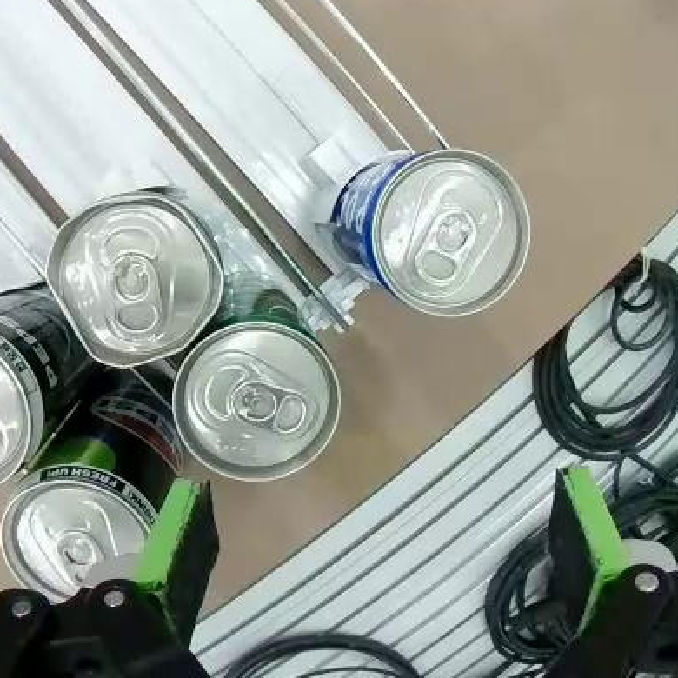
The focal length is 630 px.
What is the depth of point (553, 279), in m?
0.340
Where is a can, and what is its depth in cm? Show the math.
Location: (432, 223)
Endpoints: (389, 289), (484, 156)
Span in the image = sqrt((484 - 389)^2 + (289 - 156)^2) = 163 px
Real span: about 5.1 cm
Depth = focal length * real span / span in the image = 630 * 5.1 / 163 = 19.7 cm
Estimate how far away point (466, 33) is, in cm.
31.5
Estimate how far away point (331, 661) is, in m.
0.520
